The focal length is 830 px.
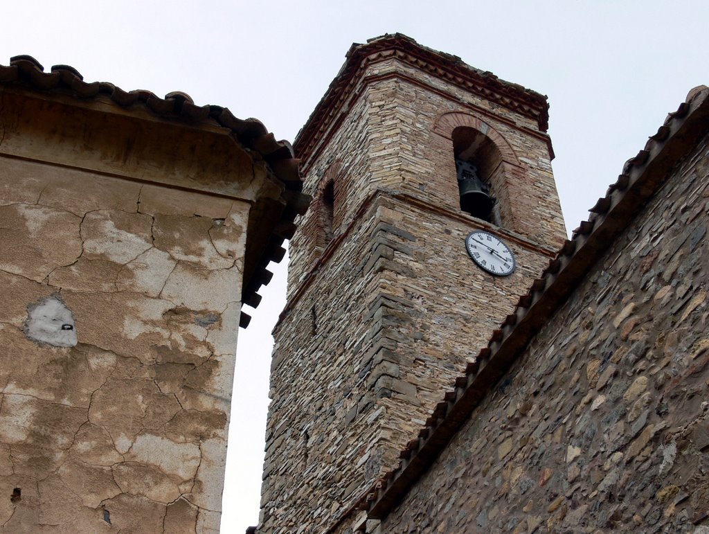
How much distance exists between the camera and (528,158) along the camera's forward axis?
44.5 ft

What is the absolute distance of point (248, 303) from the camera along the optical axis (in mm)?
4801

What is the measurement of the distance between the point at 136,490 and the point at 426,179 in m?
9.09

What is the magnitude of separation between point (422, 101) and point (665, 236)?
8.95 m

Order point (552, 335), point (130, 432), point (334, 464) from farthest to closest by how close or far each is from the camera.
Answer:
1. point (334, 464)
2. point (552, 335)
3. point (130, 432)

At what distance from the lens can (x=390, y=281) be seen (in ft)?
31.7

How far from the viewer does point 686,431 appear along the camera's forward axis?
3930 mm

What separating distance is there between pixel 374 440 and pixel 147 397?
514 cm

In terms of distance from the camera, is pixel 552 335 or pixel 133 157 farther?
pixel 552 335

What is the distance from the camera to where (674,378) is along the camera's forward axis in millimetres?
4137

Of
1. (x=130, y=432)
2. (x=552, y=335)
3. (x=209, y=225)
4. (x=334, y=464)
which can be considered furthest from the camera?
(x=334, y=464)

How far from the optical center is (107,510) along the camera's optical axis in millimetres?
2893

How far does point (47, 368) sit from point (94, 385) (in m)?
0.18

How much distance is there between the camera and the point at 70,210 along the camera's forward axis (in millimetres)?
3652

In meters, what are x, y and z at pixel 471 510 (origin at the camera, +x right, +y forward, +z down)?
(0.80, 5.63, 1.65)

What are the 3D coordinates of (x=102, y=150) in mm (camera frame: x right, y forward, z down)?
(-1193, 3932, -552)

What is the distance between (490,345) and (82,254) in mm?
3162

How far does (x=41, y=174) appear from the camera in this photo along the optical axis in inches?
147

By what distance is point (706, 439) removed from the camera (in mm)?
3787

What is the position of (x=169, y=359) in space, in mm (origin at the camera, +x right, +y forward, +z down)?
(-745, 3346, 374)

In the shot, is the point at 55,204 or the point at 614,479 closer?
the point at 55,204

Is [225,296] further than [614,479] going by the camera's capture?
No

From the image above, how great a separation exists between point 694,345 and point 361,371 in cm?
528
